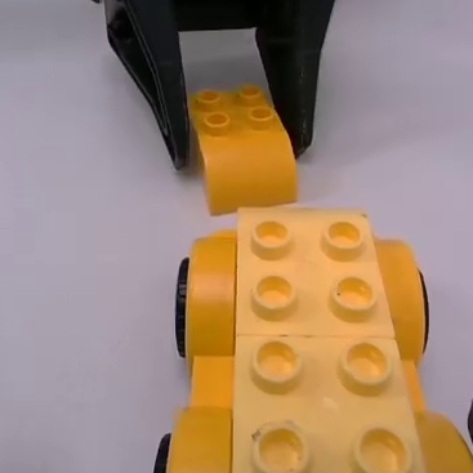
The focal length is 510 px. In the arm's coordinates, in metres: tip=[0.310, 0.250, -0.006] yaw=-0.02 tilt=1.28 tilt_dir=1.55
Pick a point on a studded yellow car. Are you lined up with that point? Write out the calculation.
Studded yellow car: pixel (317, 413)
Spot straight below the gripper: (225, 403)
Error right in the picture ≈ 0.016 m
Error up in the picture ≈ -0.005 m
Picture right, in the arm's axes = (cos(yaw), sin(yaw)) = (cos(-0.02), sin(-0.02)) = (1.000, -0.020)
Picture up, in the arm's axes = (-sin(yaw), cos(yaw)) = (0.020, 1.000)
Move = error right × picture right + error up × picture up = 0.016 × (1.000, -0.020) + (-0.005) × (0.020, 1.000) = (0.016, -0.005) m
Goal = tip + move = (0.310, 0.250) + (0.016, -0.005) = (0.326, 0.245) m
Distance to move = √(0.016² + (-0.005)²) = 0.017 m
Lined up (within 0.02 m)? 0.017 < 0.02, so yes
